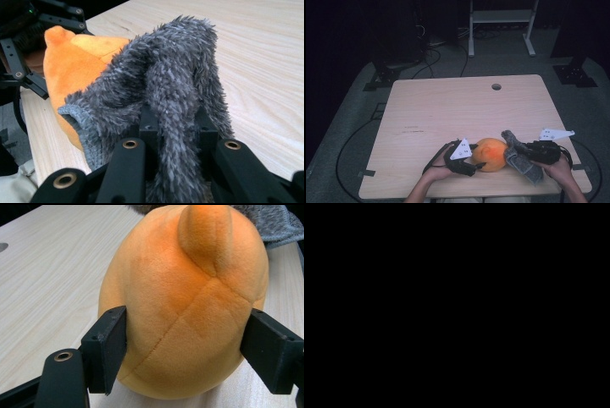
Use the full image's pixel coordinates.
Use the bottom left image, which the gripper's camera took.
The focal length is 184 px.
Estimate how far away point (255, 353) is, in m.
0.084
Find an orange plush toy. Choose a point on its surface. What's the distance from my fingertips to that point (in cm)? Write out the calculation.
Where the fingertips would meet: pixel (181, 318), depth ≈ 11.4 cm
Orange plush toy: pixel (186, 302), depth ≈ 7.7 cm
Ahead = object depth − fingertip depth = 7.7 − 11.4 = -3.7 cm
Right of the fingertips ≈ -0.1 cm
Down from the fingertips ≈ -0.9 cm
Straight-line distance = √(ahead² + right² + down²) = √((-3.7)² + (-0.1)² + (-0.9)²) = 3.8 cm
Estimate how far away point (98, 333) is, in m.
0.070
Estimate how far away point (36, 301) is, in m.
0.239
